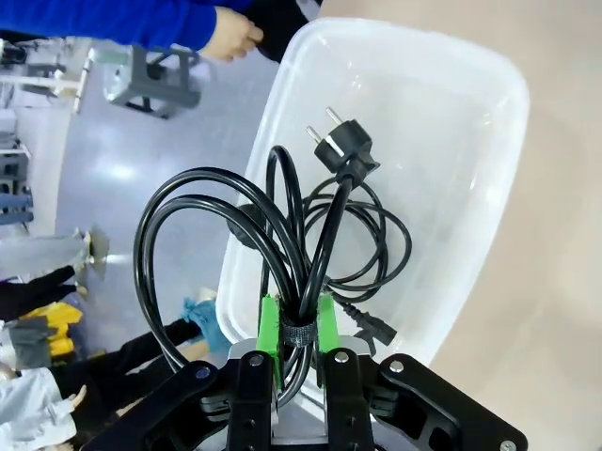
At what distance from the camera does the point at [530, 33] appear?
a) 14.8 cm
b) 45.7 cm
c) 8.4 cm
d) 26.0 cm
d) 26.0 cm
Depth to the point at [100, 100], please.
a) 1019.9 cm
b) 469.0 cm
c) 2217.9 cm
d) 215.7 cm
d) 215.7 cm
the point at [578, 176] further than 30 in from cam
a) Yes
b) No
b) No
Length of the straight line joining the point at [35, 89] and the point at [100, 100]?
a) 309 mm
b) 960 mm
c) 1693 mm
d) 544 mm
b) 960 mm
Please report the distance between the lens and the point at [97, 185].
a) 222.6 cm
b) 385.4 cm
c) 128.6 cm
a) 222.6 cm
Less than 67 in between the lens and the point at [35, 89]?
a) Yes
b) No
b) No
